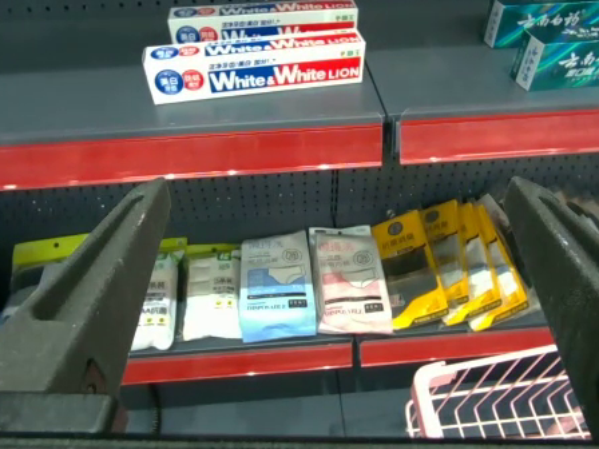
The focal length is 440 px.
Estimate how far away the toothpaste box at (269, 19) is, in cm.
48.2
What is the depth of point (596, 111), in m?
0.404
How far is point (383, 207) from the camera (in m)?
0.859
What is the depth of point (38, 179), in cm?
39.2
